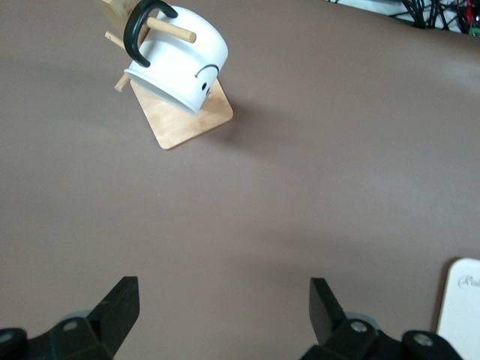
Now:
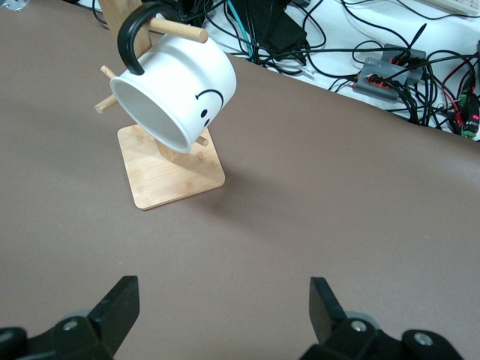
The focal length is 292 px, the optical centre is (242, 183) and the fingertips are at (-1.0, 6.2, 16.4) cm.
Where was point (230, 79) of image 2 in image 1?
[222, 50]
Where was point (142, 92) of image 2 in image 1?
[150, 82]
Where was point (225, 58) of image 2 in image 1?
[216, 35]
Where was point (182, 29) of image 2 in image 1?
[174, 31]
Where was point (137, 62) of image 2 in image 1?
[142, 57]
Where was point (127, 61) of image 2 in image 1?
[134, 57]
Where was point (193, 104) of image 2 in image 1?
[193, 82]
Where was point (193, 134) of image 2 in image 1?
[198, 104]
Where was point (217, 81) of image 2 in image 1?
[211, 57]
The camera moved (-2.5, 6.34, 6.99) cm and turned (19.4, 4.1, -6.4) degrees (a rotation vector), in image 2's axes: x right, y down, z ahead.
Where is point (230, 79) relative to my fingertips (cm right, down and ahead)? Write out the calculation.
In image 1: (222, 50)
Lens distortion: small
With the camera's turn undone = (222, 50) rotated by (-19.4, -4.1, 6.4) degrees = (212, 154)
Shift in y = 154 - 79 = 75 px
Pixels from centre = 154 - 183 = -29 px
Depth = (focal length × move down - pixels from centre × move ahead) / shift = (292 × 6.34 - (-29) × 6.99) / 75 = (1851.28 - (-202.71)) / 75 = 2053.99 / 75 = 27.4 cm
Right of the camera = (x - centre x) × depth / focal length = (230 - 242) × 27.4 / 292 = -1.1 cm
Down from the camera = (y - centre y) × depth / focal length = (79 - 183) × 27.4 / 292 = -9.8 cm
Offset = (right, down, depth) - fingertips = (-1.1, -9.8, 27.4) - (-1.0, 6.2, 16.4) = (-0.1, -16.0, 11.0) cm
Would closing now pinch that exact spot? no
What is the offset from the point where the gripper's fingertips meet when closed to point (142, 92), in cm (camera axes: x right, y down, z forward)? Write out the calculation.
In image 1: (150, 82)
Lens distortion: small
With the camera's turn undone = (150, 82) rotated by (-19.4, -4.1, 6.4) degrees = (139, 173)
Shift in y = 173 - 92 = 81 px
Pixels from centre = 173 - 183 = -10 px
Depth = (focal length × move down - pixels from centre × move ahead) / shift = (292 × 6.34 - (-10) × 6.99) / 81 = (1851.28 - (-69.9)) / 81 = 1921.18 / 81 = 23.7 cm
Right of the camera = (x - centre x) × depth / focal length = (142 - 242) × 23.7 / 292 = -8.1 cm
Down from the camera = (y - centre y) × depth / focal length = (92 - 183) × 23.7 / 292 = -7.4 cm
Offset = (right, down, depth) - fingertips = (-8.1, -7.4, 23.7) - (-1.0, 6.2, 16.4) = (-7.1, -13.6, 7.3) cm
Would closing now pinch that exact spot? no
